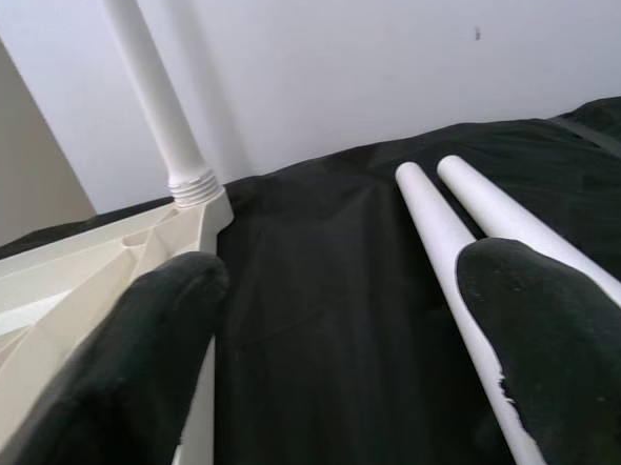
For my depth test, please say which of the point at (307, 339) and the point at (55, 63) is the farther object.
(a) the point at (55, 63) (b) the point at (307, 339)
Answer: (a)
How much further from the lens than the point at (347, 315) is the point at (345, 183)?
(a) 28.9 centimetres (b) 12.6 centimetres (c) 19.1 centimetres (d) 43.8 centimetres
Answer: (c)
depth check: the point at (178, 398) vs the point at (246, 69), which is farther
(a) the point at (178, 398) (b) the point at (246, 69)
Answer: (b)
